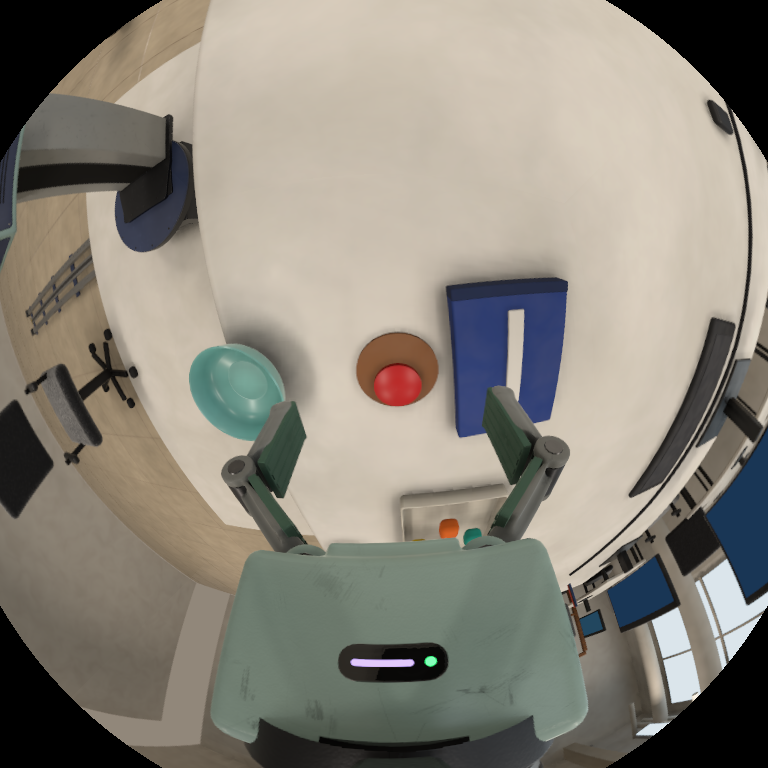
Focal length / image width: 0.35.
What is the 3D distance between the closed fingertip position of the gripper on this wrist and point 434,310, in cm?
15.8

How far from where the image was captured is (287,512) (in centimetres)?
165.4

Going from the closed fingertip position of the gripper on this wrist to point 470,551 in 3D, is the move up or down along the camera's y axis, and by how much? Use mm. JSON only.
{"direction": "down", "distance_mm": 21}

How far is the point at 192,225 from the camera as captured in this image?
2.426 ft

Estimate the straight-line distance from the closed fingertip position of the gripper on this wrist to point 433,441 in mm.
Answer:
228

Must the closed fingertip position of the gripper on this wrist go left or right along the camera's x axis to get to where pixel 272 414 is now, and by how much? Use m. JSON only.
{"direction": "left", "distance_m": 0.058}

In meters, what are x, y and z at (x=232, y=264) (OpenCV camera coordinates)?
(-0.158, -0.125, 0.229)

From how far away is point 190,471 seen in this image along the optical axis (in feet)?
4.894

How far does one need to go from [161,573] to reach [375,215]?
23.007ft

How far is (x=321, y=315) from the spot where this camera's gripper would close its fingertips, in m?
0.166

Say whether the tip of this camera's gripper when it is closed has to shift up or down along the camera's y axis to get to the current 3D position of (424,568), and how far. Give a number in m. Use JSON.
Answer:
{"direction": "down", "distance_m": 0.023}

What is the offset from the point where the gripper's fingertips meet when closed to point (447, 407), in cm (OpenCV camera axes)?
(7.3, 1.4, 18.2)

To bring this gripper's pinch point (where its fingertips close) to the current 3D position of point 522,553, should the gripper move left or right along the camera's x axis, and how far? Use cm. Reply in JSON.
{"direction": "right", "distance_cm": 2.5}

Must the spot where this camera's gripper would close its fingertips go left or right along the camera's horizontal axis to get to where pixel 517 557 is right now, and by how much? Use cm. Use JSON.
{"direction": "right", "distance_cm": 2.4}

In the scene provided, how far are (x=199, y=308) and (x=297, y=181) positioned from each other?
1029 mm

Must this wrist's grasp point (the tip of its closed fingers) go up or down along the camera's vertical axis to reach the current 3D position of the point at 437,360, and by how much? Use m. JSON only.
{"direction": "up", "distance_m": 0.041}

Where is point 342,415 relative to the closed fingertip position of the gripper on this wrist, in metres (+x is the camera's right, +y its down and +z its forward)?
(-0.055, 0.024, 0.189)

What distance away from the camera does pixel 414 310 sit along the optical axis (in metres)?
0.258

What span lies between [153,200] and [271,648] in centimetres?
111.5

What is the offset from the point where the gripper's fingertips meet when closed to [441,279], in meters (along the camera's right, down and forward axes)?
(0.051, -0.116, 0.106)
